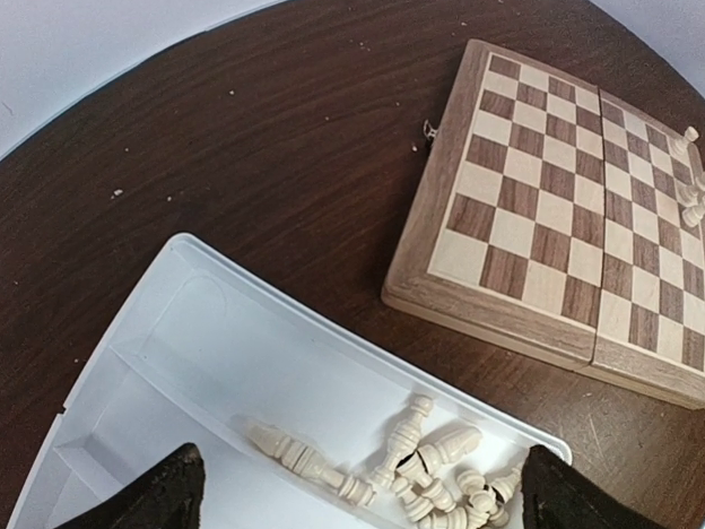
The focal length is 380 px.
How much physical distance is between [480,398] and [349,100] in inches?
10.39

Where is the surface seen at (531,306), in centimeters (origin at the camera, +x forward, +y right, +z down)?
(21.9, 11.2, 2.6)

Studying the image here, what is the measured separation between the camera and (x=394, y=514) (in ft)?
0.610

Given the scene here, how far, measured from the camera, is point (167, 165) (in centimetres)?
29.0

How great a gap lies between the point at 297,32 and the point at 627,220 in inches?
14.76

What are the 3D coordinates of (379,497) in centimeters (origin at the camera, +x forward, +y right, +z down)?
(19.1, 1.5, 13.4)

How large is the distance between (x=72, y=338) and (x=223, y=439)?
0.476ft

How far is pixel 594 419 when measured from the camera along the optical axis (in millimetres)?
212

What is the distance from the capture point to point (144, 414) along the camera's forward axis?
0.210 m

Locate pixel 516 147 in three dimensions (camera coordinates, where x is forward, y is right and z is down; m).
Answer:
(0.270, 0.128, -0.092)

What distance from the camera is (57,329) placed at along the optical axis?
9.13 inches

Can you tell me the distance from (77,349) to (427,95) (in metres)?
0.361

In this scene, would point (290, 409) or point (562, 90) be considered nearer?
point (290, 409)

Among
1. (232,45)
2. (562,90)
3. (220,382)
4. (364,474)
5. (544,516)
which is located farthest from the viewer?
(232,45)

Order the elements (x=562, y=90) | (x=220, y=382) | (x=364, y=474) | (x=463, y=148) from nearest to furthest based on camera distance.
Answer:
(x=364, y=474), (x=220, y=382), (x=463, y=148), (x=562, y=90)

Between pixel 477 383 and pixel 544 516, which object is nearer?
pixel 544 516

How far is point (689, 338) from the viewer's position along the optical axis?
8.20 inches

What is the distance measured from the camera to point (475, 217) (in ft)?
0.798

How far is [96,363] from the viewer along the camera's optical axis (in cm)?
18.6

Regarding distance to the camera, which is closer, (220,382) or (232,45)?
(220,382)

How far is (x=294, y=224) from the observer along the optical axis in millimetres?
267

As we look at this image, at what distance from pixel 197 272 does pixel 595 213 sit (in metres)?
0.294

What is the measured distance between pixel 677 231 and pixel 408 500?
0.304 meters
